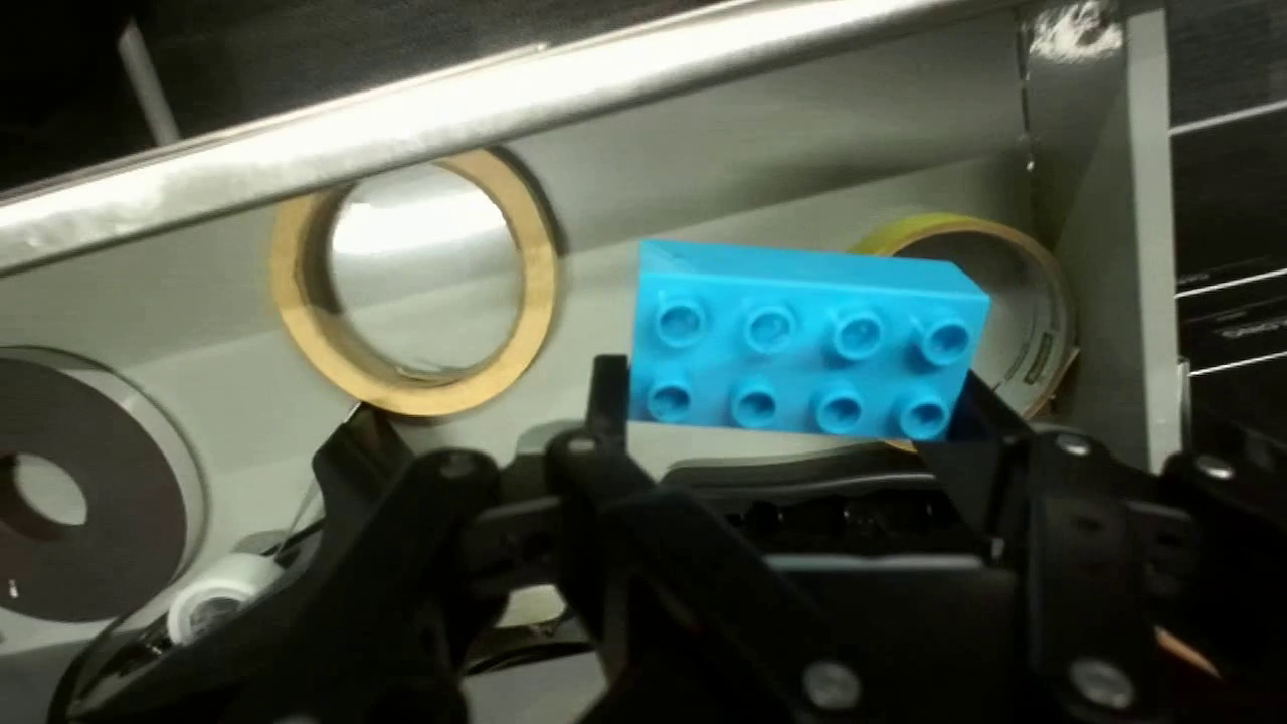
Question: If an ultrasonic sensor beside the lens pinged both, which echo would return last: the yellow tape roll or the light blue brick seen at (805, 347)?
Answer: the yellow tape roll

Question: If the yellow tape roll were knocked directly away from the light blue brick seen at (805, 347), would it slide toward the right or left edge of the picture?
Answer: right

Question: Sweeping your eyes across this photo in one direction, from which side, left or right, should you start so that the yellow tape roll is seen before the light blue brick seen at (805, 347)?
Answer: right

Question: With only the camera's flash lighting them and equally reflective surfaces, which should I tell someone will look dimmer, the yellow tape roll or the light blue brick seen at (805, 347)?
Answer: the yellow tape roll

